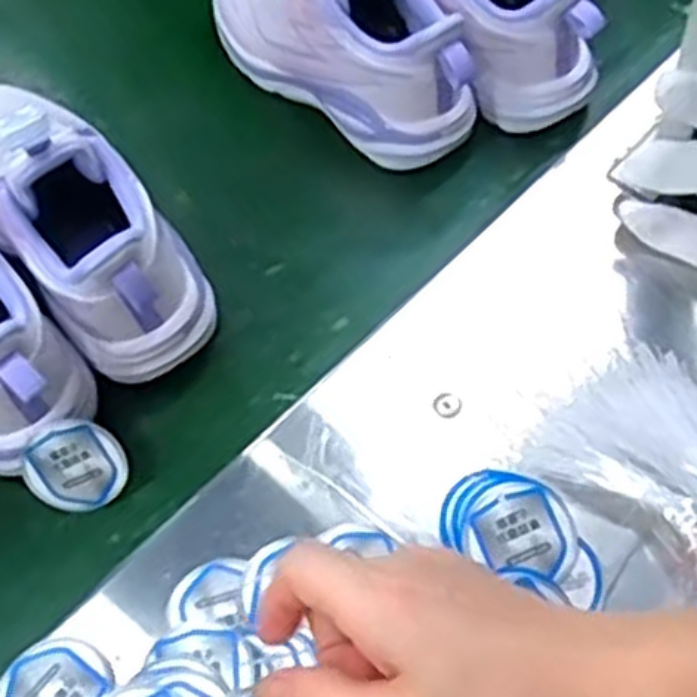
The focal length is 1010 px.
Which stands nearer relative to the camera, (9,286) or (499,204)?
(9,286)

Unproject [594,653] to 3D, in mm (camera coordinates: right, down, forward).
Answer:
(77, 95, 311)

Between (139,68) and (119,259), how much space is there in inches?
9.32

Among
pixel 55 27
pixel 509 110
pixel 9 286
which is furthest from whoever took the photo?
pixel 55 27

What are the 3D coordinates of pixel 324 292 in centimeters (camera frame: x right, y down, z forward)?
(-1.3, -3.1, 56.0)

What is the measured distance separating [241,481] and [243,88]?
282 millimetres

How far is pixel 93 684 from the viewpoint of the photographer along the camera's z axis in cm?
42.4

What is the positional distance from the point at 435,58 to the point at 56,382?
257 mm

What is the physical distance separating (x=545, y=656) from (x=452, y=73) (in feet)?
1.090

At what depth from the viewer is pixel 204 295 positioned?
20.77 inches

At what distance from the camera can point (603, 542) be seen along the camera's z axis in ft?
1.513

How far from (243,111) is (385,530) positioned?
302 millimetres

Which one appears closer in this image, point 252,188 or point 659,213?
point 659,213

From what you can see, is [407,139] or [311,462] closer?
[311,462]

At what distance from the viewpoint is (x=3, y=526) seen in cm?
50.3

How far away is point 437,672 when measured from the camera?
310mm

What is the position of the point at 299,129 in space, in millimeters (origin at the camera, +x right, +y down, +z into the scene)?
(-30, -135, 626)

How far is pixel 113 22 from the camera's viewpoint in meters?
0.682

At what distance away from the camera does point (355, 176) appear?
612 mm

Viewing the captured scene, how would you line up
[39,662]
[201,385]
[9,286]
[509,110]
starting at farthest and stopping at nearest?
[509,110] > [201,385] > [9,286] > [39,662]

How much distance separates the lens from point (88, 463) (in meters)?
0.491

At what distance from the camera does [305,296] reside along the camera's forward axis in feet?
1.839

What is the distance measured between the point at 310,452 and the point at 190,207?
191 millimetres
